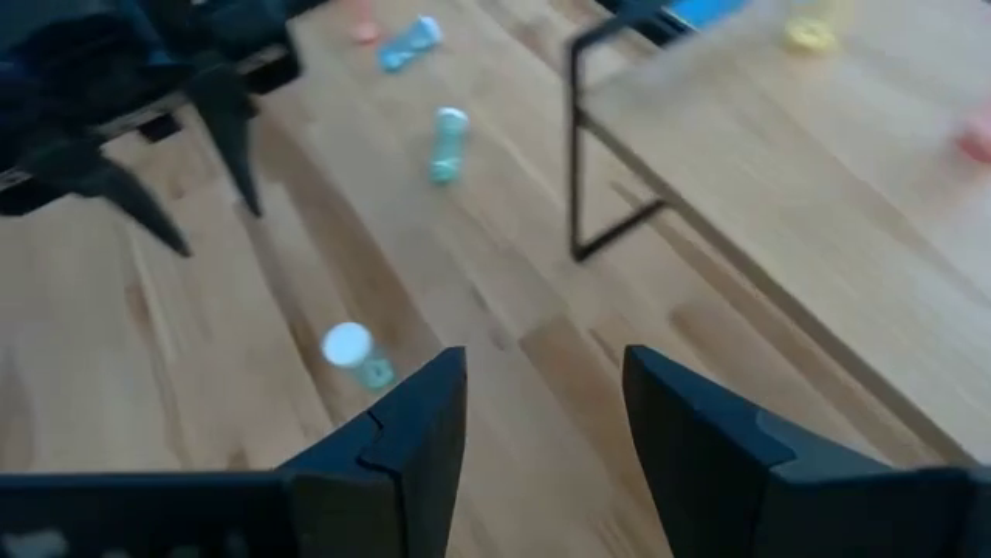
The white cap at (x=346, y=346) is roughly 27 millimeters across.
